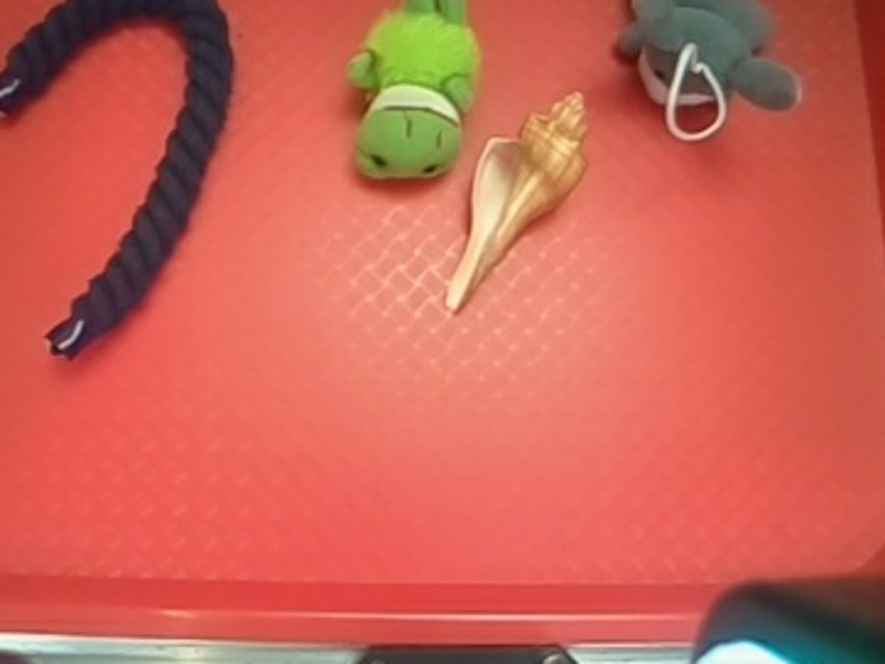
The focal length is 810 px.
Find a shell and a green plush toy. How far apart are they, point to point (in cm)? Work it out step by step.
Shell: at (523, 202), depth ≈ 30.2 cm
Green plush toy: at (413, 101), depth ≈ 29.6 cm
Difference in the image plane ≈ 5.5 cm
Depth difference = 30.2 − 29.6 = 0.6 cm
Total distance = √(difference in the image plane² + depth difference²) = √(5.5² + 0.6²) = 5.5 cm
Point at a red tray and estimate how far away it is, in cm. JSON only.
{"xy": [386, 476], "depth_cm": 30.3}
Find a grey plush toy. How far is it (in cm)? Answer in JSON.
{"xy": [704, 45], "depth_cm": 29.0}
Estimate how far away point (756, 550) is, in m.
0.301
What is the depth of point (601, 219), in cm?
31.7
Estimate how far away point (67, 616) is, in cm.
28.2
